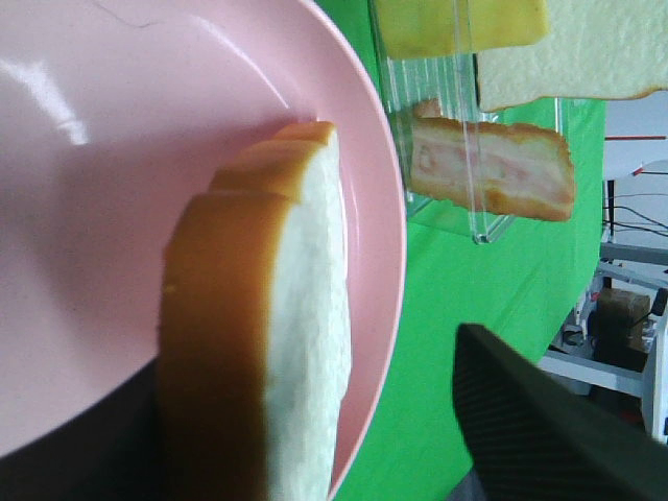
**From the camera's own point of view, is the plate at [128, 98] toward its left or right?**
Left.

**Which side edge of the image is the bread at [603, 51] not close to, left or right?**
Left.

